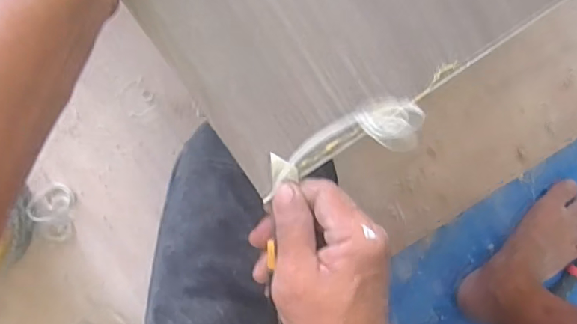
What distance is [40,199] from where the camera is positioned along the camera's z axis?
594 mm

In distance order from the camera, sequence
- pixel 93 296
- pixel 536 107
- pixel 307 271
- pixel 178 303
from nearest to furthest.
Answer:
1. pixel 307 271
2. pixel 178 303
3. pixel 536 107
4. pixel 93 296

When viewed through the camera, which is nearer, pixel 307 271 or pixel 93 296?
pixel 307 271

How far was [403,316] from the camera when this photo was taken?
2.091 feet

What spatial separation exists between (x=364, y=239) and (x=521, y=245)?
0.395 m

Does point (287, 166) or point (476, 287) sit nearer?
point (287, 166)

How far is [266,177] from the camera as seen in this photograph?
0.304 m

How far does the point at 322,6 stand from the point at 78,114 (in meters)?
0.398

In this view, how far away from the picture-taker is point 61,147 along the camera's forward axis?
0.587m

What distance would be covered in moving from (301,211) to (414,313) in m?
0.424

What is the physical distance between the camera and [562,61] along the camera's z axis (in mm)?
553

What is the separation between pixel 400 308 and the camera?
63.5 centimetres

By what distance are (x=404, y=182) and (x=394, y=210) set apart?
0.124 feet

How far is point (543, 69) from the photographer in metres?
0.555

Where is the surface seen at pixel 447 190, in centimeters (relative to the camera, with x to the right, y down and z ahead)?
(20.1, 3.6, 58.3)

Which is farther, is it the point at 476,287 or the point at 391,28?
the point at 476,287

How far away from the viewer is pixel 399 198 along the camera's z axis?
58.5 cm

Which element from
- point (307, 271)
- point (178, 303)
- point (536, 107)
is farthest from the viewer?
point (536, 107)

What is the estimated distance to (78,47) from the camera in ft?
0.878

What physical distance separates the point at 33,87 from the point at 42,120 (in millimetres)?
19

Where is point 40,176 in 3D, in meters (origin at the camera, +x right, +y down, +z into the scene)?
(-0.285, 0.015, 0.591)

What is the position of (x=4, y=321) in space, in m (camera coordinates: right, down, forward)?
(-0.329, 0.186, 0.612)

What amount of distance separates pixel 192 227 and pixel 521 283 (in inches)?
14.83
